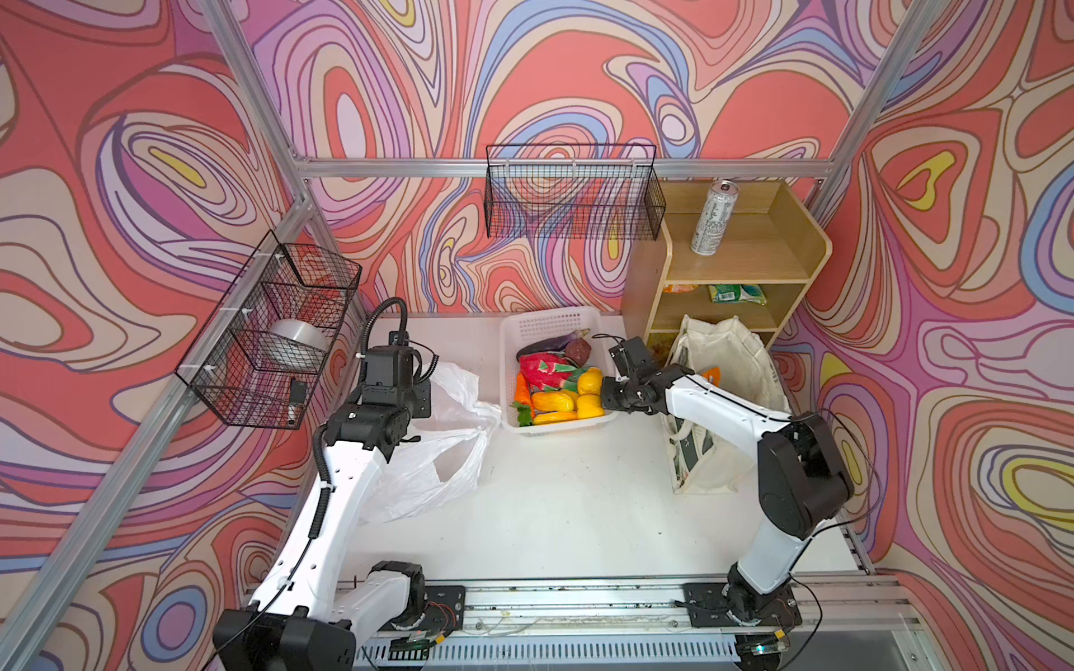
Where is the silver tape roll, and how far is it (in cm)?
(303, 331), 74.9 cm
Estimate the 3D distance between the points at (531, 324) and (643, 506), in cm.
52.6
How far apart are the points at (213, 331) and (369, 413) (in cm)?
38.7
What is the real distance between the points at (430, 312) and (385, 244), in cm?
25.1
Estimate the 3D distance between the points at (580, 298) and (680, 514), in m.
0.662
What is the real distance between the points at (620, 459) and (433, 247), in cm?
73.1
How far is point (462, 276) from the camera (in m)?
1.183
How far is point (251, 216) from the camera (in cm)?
80.7
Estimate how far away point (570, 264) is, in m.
1.164
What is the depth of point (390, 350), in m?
0.570
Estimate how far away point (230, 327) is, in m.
0.686
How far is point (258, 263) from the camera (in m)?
0.794
